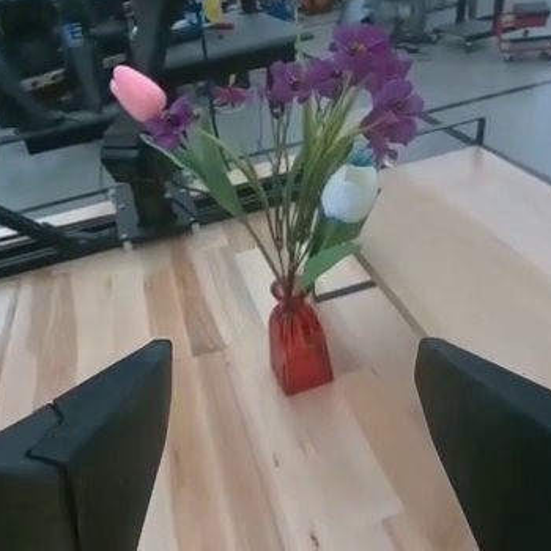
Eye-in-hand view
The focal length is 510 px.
- what's the forward distance to the red vase seen at (299, 353) from the fingertips along the gripper's axis
- 0.332 metres.
- Operator check: the red vase seen at (299, 353) left or right of TCP?
- Right.
